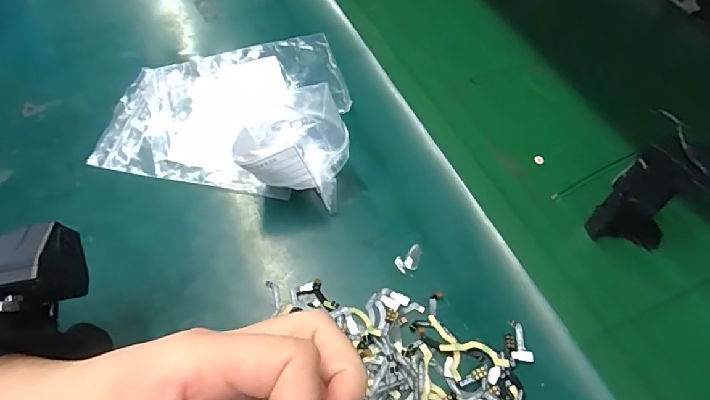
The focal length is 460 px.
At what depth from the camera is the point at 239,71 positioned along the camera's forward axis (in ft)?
1.223

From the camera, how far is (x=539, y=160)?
0.336m

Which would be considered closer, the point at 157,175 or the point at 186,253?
the point at 186,253

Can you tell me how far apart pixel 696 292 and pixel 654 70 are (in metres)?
0.290

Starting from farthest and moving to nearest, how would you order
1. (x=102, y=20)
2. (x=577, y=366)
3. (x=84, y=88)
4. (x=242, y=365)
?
(x=102, y=20), (x=84, y=88), (x=577, y=366), (x=242, y=365)

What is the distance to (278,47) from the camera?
38.1cm

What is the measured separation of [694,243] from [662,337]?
0.073 m

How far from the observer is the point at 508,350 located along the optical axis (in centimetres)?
25.3

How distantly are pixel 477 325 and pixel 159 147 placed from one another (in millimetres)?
246

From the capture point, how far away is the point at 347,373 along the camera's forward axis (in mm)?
169

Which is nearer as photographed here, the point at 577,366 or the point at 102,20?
the point at 577,366

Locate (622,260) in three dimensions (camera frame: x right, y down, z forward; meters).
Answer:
(0.172, 0.039, 0.298)

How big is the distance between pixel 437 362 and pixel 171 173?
21.9 cm

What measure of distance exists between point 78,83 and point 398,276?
316 mm

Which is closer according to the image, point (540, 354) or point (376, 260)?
point (540, 354)

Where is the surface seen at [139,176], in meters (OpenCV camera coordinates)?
(-0.155, -0.017, 0.323)

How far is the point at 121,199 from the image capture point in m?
0.316

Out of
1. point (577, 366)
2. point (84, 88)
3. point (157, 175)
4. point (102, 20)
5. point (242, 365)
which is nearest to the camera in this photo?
point (242, 365)

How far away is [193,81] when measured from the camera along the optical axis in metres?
0.362

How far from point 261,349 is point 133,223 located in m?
0.197

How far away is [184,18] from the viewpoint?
41.4 cm

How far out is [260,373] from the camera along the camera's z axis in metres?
0.149

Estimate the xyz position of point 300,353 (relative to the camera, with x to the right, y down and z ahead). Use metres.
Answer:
(-0.019, 0.051, 0.153)
